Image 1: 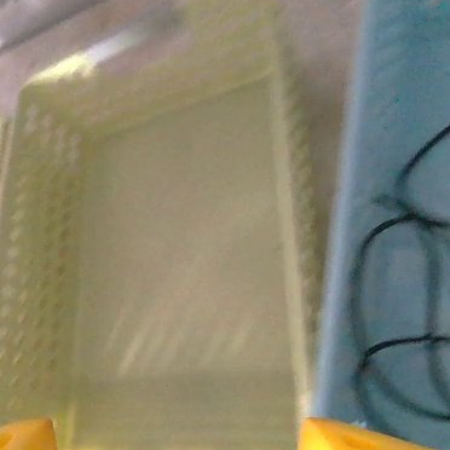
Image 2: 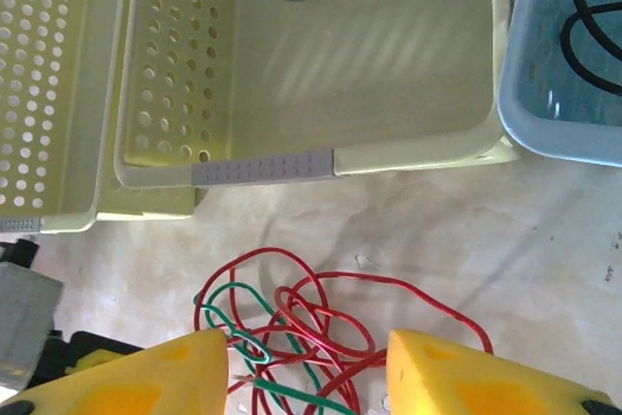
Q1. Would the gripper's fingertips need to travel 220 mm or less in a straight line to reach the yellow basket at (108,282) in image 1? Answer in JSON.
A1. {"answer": false}

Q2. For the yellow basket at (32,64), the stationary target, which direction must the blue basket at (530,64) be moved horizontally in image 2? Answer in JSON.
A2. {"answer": "left"}

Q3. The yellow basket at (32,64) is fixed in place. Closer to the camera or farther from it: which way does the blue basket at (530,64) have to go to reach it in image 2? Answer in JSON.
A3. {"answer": "farther"}

